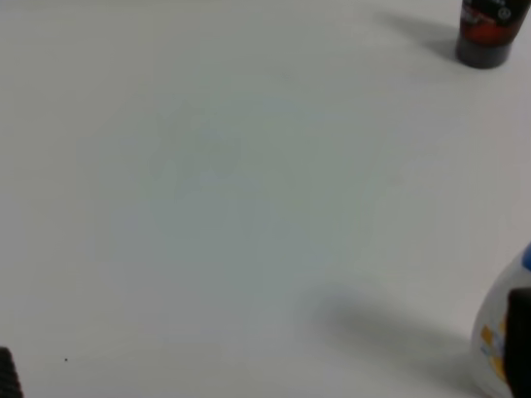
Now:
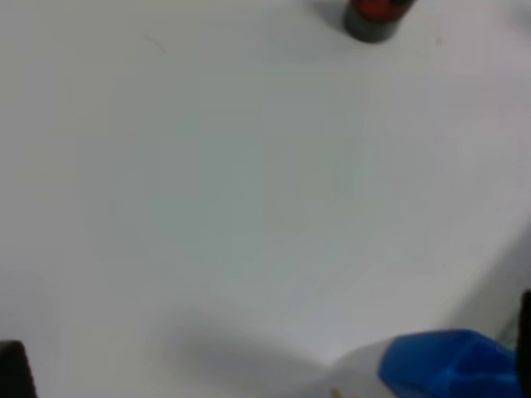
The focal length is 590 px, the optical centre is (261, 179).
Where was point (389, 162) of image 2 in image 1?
[513, 162]
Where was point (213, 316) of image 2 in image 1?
[355, 291]
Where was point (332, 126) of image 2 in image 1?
[453, 135]
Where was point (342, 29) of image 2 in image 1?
[456, 60]
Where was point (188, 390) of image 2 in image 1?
[336, 352]
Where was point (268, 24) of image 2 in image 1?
[387, 63]
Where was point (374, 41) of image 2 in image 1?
[487, 67]
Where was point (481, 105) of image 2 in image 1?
out of view
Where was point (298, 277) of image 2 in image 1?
[433, 260]
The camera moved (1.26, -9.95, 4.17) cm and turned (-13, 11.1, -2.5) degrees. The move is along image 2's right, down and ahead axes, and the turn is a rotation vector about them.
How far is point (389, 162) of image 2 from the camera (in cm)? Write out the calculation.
Same point in image 1: (513, 162)
Lens distortion: small
Corrected for the turn = (513, 162) rotated by (13, -11.1, 2.5) degrees = (395, 38)
Disparity in y = 38 - 162 = -124 px
Pixels from centre = 38 - 179 = -141 px
Depth = (focal length × move down - pixels from centre × move ahead) / disparity = (590 × (-9.95) - (-141) × 4.17) / (-124) = (-5870.5 - (-587.97)) / (-124) = -5282.53 / (-124) = 42.6 cm
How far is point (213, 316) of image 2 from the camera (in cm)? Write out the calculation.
Same point in image 1: (355, 291)
Lens distortion: small
Corrected for the turn = (355, 291) rotated by (13, -11.1, 2.5) degrees = (237, 156)
Disparity in y = 156 - 316 = -160 px
Pixels from centre = 156 - 179 = -23 px
Depth = (focal length × move down - pixels from centre × move ahead) / disparity = (590 × (-9.95) - (-23) × 4.17) / (-160) = (-5870.5 - (-95.91)) / (-160) = -5774.59 / (-160) = 36.1 cm
